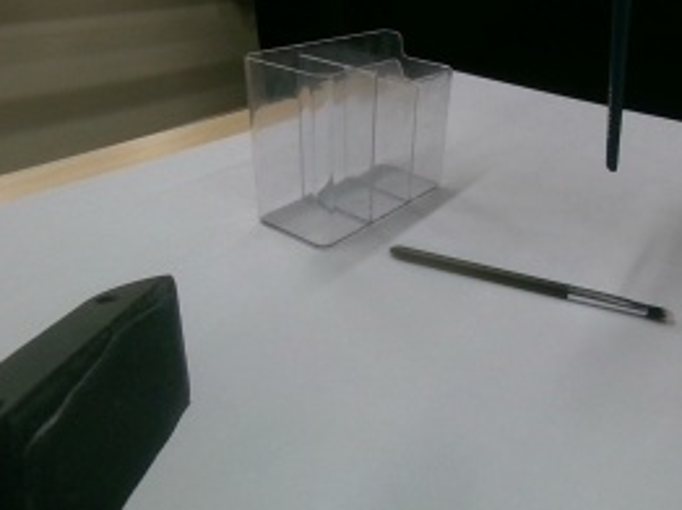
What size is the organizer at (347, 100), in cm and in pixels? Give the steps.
True size ≈ 12.3 cm
Opposite edges: (345, 37), (362, 228)
Apparent size = √((362 - 345)² + (228 - 37)²) = 192 px
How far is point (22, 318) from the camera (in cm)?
25.8
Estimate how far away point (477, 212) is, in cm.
38.0
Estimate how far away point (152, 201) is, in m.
0.363
